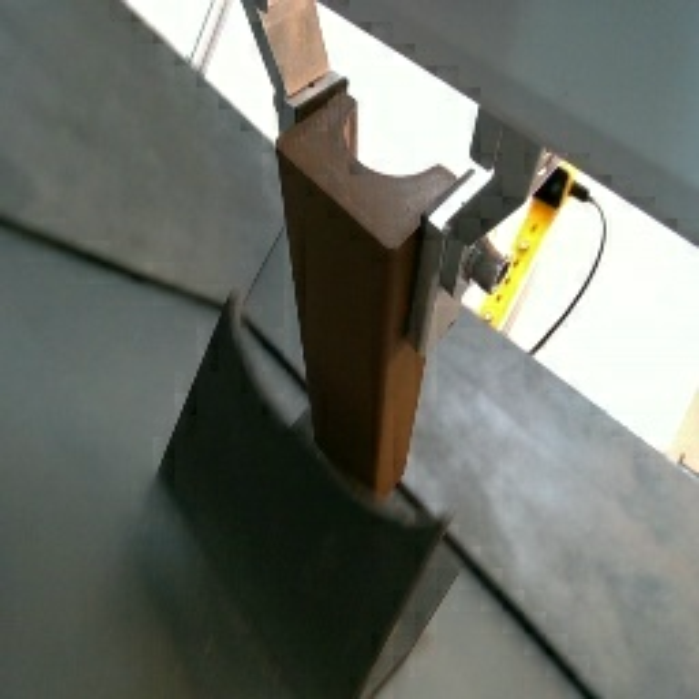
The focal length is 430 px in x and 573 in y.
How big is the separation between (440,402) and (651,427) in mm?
256

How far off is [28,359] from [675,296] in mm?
602

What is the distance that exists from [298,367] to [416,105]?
1.415 feet

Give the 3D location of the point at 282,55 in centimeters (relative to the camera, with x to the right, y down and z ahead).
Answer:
(-1.7, -6.3, 12.1)

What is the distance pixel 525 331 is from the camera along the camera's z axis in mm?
567

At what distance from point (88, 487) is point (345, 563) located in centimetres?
10.6

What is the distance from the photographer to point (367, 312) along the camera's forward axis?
0.409ft

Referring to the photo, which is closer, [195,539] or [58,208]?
[195,539]

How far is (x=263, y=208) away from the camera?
55.5 centimetres

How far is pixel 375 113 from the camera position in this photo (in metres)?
0.72

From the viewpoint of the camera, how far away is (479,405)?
1.396 ft

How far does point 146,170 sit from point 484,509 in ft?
1.27

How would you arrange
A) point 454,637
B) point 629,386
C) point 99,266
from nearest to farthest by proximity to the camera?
1. point 454,637
2. point 99,266
3. point 629,386

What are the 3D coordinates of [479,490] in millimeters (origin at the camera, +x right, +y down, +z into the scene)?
(121, 91, 374)

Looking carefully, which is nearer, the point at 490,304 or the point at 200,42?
the point at 490,304

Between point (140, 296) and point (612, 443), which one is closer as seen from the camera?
point (140, 296)

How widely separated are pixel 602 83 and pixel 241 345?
6.02 inches

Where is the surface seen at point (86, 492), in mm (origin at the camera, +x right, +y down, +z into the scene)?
(-101, 42, 168)

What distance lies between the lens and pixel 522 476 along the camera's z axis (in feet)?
1.25

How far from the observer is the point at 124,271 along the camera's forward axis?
37.7cm

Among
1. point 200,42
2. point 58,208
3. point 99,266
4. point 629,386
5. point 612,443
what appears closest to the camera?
point 58,208

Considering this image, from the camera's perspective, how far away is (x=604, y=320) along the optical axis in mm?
519

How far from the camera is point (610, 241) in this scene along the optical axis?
53.1 cm
